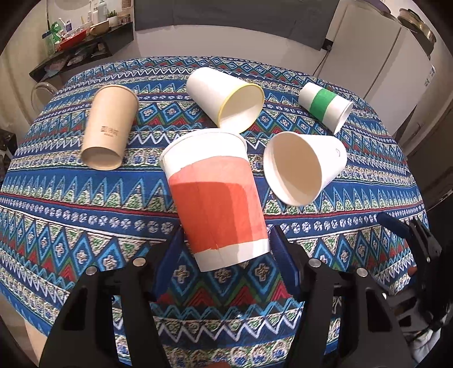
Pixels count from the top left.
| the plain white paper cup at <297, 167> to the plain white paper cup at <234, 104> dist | 10.5 cm. |
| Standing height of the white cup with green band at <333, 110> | 6.6 cm. |
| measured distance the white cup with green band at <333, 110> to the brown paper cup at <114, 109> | 31.3 cm. |
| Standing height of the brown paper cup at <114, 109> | 6.5 cm. |
